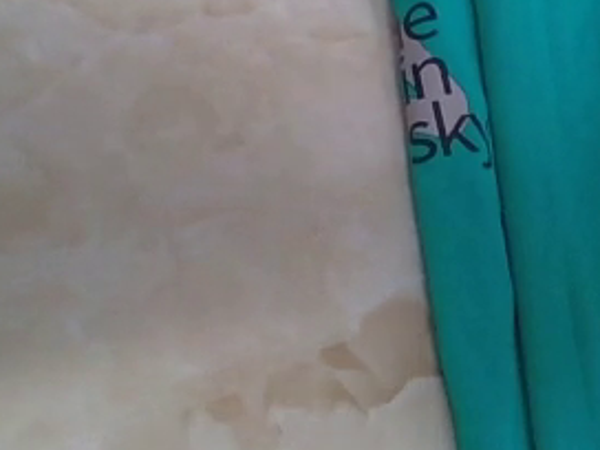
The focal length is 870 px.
how far the spot at (223,62) from the spot at (545,283)
[centimeters] Leave out the unit. Answer: 12.5
Estimate the camera's range to the spot at (486,91). [centimeters] Leave out the unit. Answer: 29.7
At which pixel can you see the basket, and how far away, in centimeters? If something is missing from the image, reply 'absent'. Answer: absent
If I'm looking through this camera, how far away is the teal t-shirt @ (572,126)? [centimeters] Leave out the unit. If something is missing from the image, reply 'absent'. Answer: 31.2
